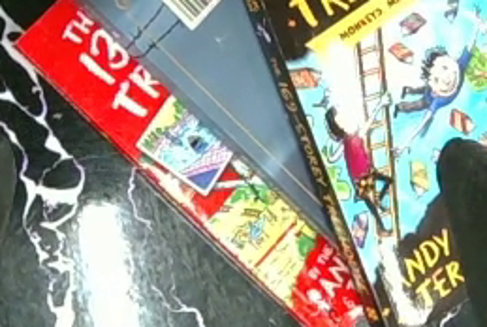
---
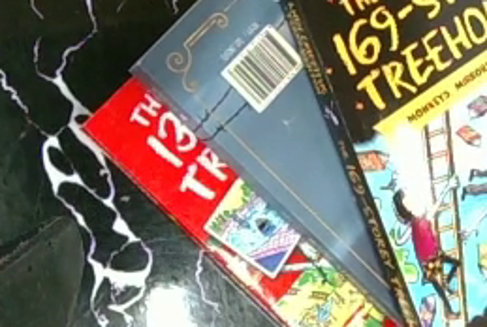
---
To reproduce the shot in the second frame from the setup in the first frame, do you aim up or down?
up
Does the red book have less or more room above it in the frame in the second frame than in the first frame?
more
